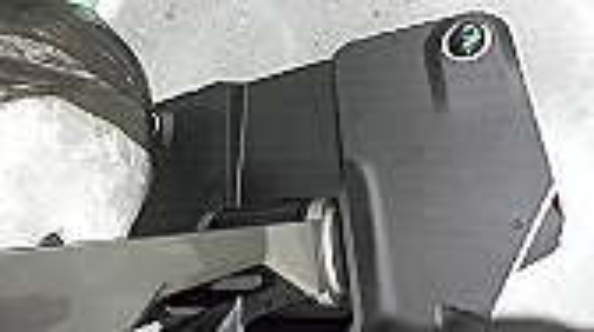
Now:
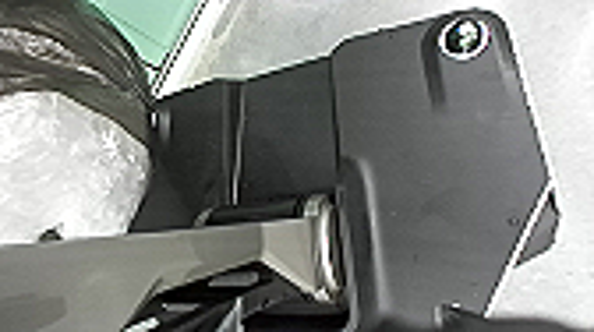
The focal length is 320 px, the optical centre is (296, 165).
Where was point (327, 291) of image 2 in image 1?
[330, 294]
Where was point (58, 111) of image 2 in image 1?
[61, 116]
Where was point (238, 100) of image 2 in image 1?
[241, 104]
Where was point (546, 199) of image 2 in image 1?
[549, 204]
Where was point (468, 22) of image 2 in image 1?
[471, 26]
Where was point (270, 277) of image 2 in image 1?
[273, 280]
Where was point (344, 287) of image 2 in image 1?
[348, 291]
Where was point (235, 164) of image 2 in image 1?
[238, 167]
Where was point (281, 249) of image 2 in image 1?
[284, 252]
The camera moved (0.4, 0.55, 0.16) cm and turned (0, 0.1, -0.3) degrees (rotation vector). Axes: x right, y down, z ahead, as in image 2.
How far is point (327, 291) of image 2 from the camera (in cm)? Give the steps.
Match in image 1: (330, 294)
Lens distortion: small
Corrected for the turn = (330, 294) rotated by (0, -0.1, 0.3) degrees = (329, 294)
Shift in y = 294 − 291 = 3 px, too small to triangulate
Estimated depth ≈ 37.7 cm
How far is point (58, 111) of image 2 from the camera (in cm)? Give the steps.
Match in image 1: (61, 116)
Lens distortion: small
Corrected for the turn = (61, 116) rotated by (0, -0.1, 0.3) degrees = (60, 115)
Shift in y = 115 − 111 = 4 px, too small to triangulate
Estimated depth ≈ 28.7 cm
